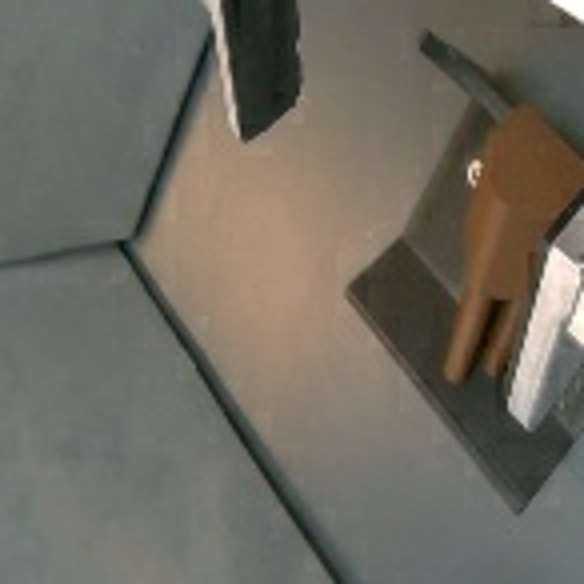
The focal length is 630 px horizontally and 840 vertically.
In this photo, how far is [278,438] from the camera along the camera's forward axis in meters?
0.401

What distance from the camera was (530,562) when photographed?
303mm

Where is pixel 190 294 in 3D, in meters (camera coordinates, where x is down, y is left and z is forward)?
(0.002, 0.069, 0.443)

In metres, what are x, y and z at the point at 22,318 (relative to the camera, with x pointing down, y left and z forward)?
(0.015, 0.190, 0.461)

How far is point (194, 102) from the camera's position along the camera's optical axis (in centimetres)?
43.2

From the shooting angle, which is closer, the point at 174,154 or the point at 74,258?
the point at 174,154

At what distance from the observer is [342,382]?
1.212ft

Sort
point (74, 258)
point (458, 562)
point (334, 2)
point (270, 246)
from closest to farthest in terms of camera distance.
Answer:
point (458, 562) → point (334, 2) → point (270, 246) → point (74, 258)

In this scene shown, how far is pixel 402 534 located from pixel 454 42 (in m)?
0.203

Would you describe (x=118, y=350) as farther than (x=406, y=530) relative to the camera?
Yes

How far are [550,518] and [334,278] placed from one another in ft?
0.512

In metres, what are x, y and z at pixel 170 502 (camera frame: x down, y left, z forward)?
(0.100, 0.076, 0.396)

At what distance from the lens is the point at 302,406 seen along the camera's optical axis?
0.388 m

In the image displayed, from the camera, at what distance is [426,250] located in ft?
1.066

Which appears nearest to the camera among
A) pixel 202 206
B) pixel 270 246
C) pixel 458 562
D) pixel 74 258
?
pixel 458 562

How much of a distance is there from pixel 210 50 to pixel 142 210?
10.0 cm

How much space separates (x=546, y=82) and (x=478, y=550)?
0.183 m

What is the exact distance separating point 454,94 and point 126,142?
22.9cm

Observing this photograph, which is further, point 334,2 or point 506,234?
point 334,2

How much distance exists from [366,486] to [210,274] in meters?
0.152

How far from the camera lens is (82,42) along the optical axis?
0.417m

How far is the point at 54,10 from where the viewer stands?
410mm

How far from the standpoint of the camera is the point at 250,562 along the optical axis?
376 mm
